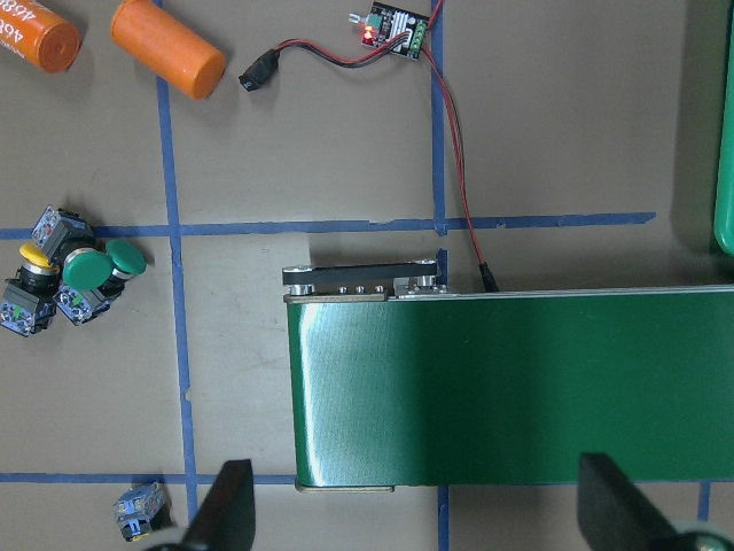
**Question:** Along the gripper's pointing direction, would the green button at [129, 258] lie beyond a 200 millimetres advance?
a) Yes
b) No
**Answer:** a

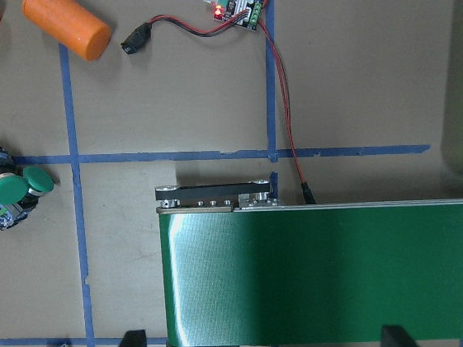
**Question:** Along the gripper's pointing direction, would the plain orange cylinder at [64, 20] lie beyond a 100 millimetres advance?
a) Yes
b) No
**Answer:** a

